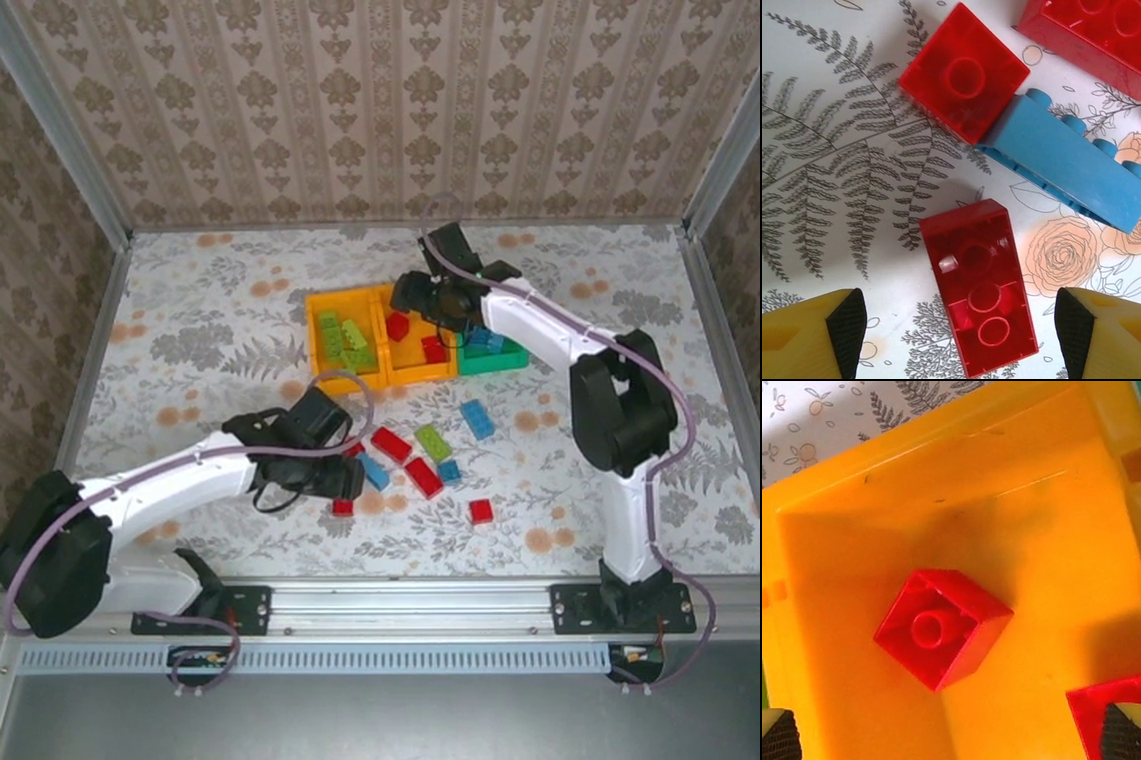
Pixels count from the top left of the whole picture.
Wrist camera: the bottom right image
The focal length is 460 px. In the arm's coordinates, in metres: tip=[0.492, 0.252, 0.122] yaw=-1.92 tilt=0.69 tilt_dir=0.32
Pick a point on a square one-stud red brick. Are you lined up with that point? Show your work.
Square one-stud red brick: pixel (941, 624)
Going straight down, the gripper lands at: (1064, 659)
Gap right in the picture ≈ -0.033 m
Gap up in the picture ≈ 0.017 m
Picture right, in the arm's axes = (cos(yaw), sin(yaw)) = (cos(-1.92), sin(-1.92)) = (-0.342, -0.940)
Picture up, in the arm's axes = (-sin(yaw), cos(yaw)) = (0.940, -0.342)
Move = gap right * picture right + gap up * picture up = -0.033 * (-0.342, -0.940) + 0.017 * (0.940, -0.342) = (0.027, 0.025) m
Goal = tip + move = (0.492, 0.252) + (0.027, 0.025) = (0.519, 0.277) m
Length of the move = sqrt(0.027^2 + 0.025^2) = 0.037 m
Lined up (within 0.02 m)? 0.037 >= 0.02, so no
